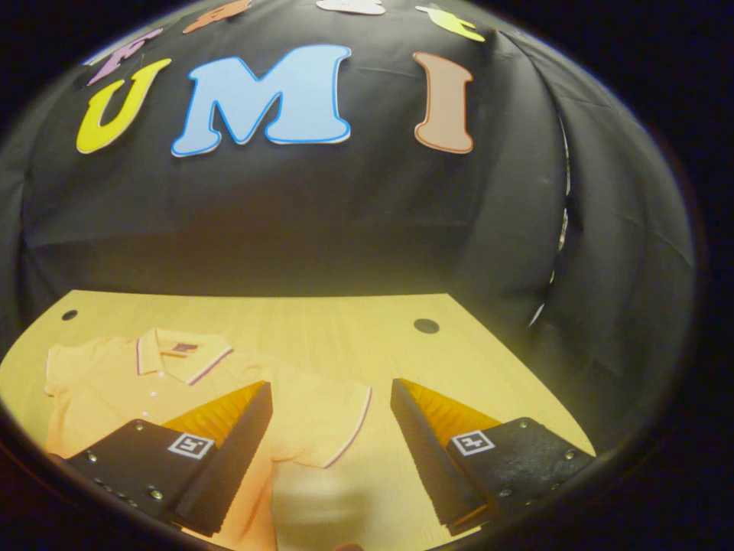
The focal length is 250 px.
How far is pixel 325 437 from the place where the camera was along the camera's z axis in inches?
8.40

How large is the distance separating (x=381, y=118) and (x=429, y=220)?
260 mm

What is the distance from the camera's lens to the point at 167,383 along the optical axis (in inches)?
8.56

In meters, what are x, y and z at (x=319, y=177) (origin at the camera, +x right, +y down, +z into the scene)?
(-0.080, -0.202, 0.405)

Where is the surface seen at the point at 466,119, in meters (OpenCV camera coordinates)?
(0.238, -0.386, 0.402)

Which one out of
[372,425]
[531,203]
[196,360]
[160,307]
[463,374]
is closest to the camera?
[372,425]

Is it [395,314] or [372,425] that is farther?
[395,314]

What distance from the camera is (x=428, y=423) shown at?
0.09 metres

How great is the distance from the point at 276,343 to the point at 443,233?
0.44 meters

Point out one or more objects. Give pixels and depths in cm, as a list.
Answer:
- table (314,329): 41.4 cm
- shirt (146,383): 19.9 cm

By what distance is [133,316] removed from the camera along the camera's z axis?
32.2cm

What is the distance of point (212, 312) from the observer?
16.11 inches

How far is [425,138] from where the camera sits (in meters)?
0.41

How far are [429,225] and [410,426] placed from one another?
480 mm

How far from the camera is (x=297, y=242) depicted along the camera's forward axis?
1.509 feet

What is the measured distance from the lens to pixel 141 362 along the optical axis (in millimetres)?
222

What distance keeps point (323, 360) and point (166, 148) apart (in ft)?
1.76

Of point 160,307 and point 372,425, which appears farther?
point 160,307
